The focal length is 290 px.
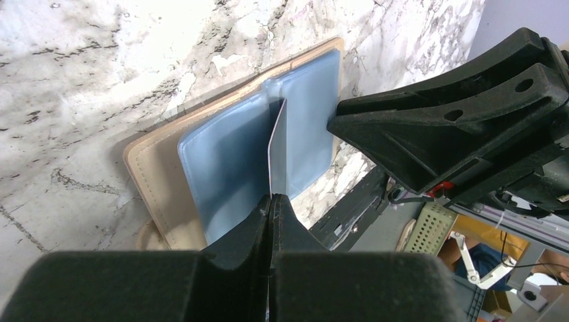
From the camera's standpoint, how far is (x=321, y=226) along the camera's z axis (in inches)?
12.13

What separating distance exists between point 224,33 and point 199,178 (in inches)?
2.62

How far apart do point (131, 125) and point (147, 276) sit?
96 mm

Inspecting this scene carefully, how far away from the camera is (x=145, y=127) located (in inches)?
4.58

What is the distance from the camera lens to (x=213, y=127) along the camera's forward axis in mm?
132

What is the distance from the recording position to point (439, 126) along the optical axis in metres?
0.174

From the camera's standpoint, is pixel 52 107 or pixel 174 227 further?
pixel 174 227

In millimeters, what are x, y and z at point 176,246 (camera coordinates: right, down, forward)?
(-58, 43, 151)

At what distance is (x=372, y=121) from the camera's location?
7.43 inches

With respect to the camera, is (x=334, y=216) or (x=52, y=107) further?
(x=334, y=216)

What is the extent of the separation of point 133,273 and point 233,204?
13.5 centimetres

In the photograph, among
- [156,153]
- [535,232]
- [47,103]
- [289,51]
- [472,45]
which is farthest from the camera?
[535,232]

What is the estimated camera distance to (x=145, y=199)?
12.6 cm

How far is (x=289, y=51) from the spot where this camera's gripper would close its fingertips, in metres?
0.086

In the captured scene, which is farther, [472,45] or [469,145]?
[472,45]

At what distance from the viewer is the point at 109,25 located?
94 mm

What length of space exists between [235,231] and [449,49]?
1.606ft

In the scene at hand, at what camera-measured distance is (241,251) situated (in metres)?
0.077

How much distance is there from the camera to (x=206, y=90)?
5.20 inches

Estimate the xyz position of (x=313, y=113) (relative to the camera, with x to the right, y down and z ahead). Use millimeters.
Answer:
(17, -34, 193)

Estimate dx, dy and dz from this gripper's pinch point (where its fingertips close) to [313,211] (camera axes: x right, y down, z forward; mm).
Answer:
(32, 26, 128)

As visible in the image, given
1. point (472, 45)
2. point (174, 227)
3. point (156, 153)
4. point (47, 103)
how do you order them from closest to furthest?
point (47, 103) < point (156, 153) < point (174, 227) < point (472, 45)

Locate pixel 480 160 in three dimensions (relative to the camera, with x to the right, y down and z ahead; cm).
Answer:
(11.3, -0.2, 16.9)

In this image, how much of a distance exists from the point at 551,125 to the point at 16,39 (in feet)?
0.694

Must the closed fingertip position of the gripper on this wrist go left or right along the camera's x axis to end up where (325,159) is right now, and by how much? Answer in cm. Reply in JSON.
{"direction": "right", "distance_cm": 3.7}

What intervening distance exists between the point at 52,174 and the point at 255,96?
0.089 m

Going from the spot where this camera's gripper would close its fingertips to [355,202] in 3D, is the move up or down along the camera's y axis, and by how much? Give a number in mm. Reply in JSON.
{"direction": "down", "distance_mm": 29}
